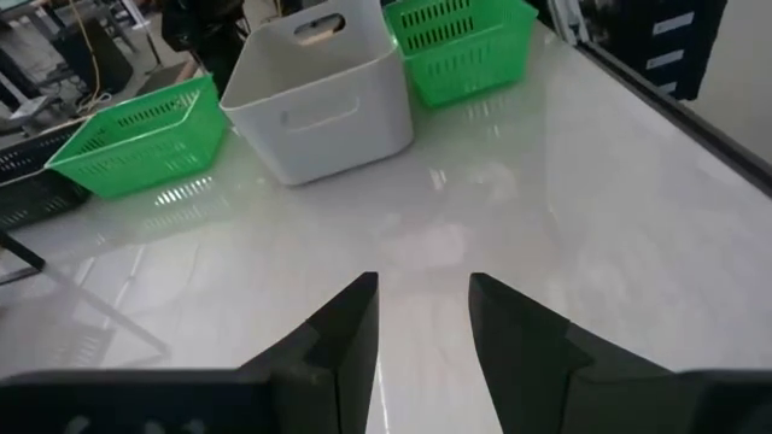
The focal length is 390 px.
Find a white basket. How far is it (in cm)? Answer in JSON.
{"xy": [315, 104], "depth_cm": 27.0}
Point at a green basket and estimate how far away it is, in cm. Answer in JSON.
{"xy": [146, 142], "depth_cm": 35.6}
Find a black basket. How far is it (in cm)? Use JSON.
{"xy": [39, 193], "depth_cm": 39.6}
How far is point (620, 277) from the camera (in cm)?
19.5
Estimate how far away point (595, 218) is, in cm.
22.4
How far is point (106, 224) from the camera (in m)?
0.378
